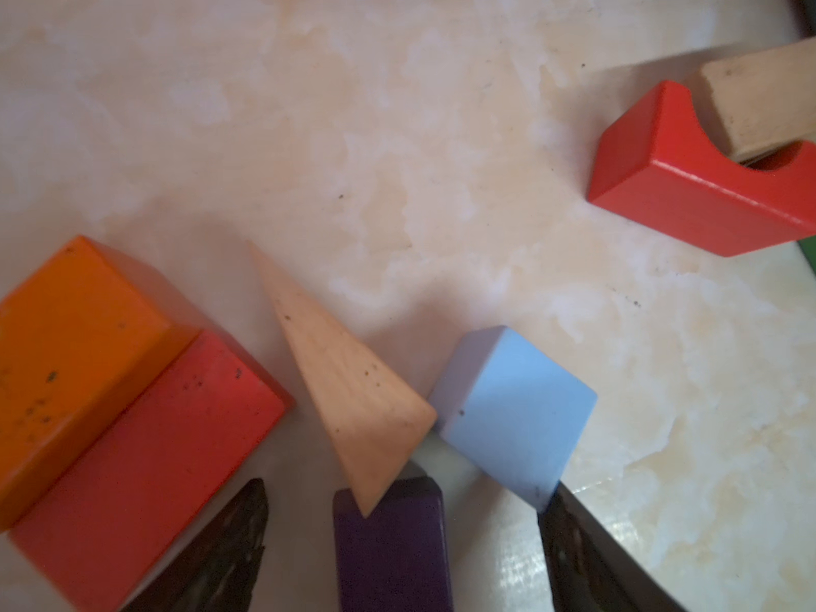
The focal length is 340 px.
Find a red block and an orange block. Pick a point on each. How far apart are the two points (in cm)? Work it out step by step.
Red block: at (141, 461), depth ≈ 8.1 cm
Orange block: at (35, 359), depth ≈ 7.2 cm
Difference in the image plane ≈ 2.8 cm
Depth difference = 8.1 - 7.2 = 0.9 cm
Total distance = √(difference in the image plane² + depth difference²) = √(2.8² + 0.9²) = 2.9 cm
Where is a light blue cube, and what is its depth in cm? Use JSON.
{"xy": [514, 407], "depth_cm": 8.2}
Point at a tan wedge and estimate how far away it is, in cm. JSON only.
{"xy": [349, 391], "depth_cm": 7.7}
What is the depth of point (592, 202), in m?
0.124
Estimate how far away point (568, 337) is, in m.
0.117
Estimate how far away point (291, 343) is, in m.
0.078
